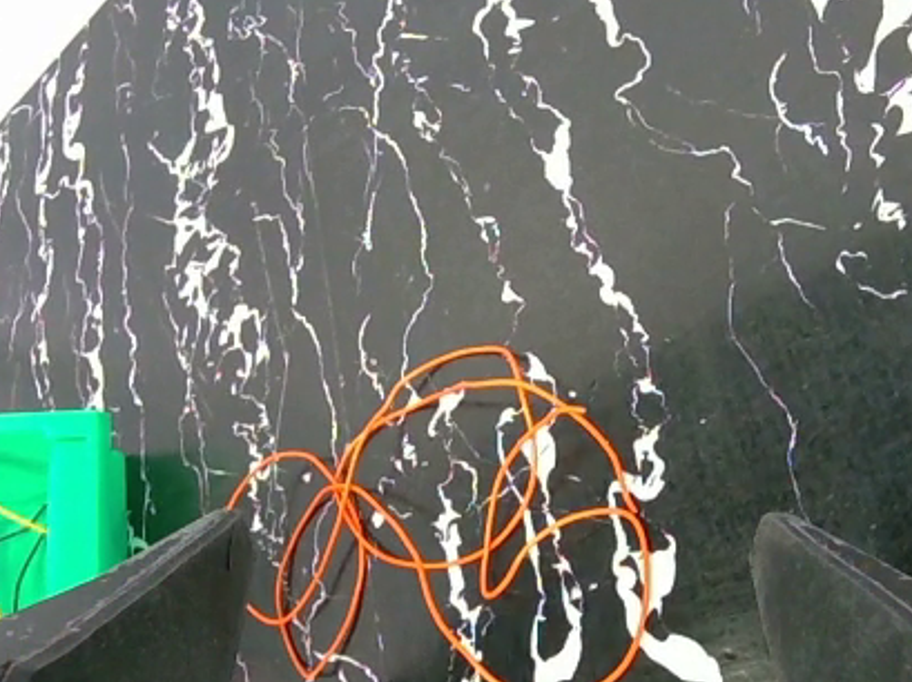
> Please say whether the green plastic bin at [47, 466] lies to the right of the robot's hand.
Nope.
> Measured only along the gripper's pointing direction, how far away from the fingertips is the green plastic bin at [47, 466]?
7.6 in.
